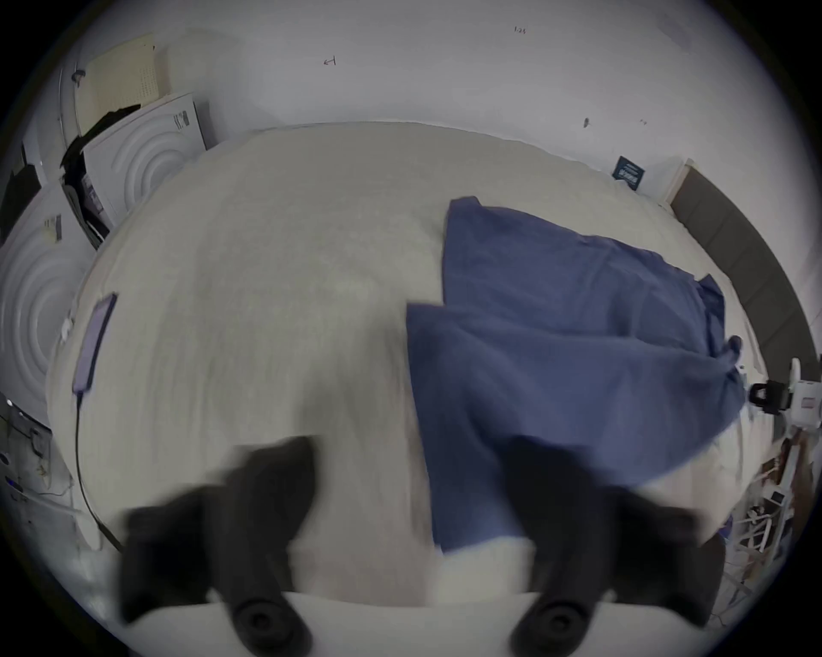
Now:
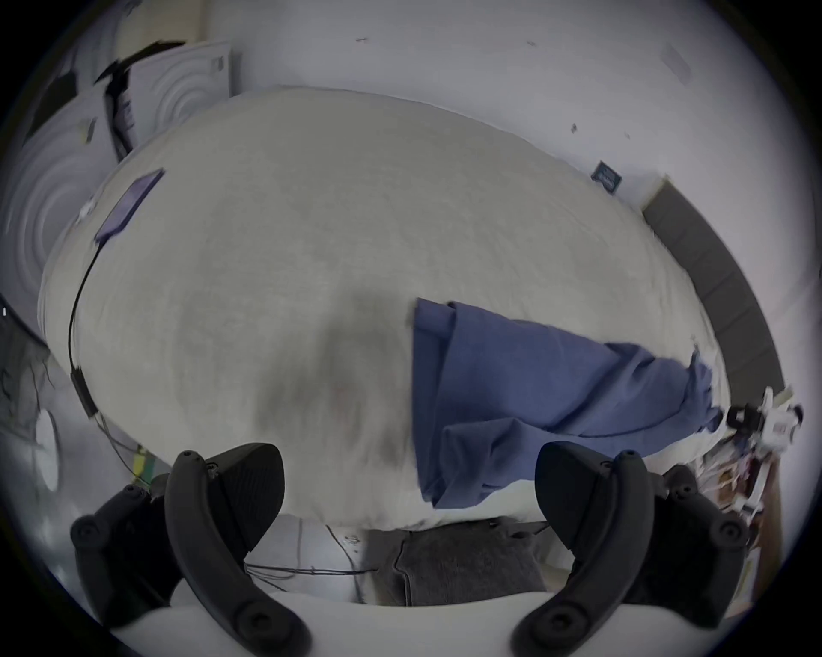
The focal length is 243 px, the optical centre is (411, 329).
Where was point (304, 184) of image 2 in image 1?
[214, 361]
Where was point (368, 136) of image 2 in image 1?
[302, 215]
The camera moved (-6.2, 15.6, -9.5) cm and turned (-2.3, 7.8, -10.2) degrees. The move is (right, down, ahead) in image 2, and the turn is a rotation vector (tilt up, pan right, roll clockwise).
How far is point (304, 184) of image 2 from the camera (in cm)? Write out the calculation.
Match in image 1: (214, 361)
Lens distortion: too large to triangulate
Estimated depth ≈ 22.9 cm
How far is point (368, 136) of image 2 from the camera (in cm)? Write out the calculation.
Match in image 1: (302, 215)
Lens distortion: too large to triangulate
Estimated depth ≈ 32.1 cm
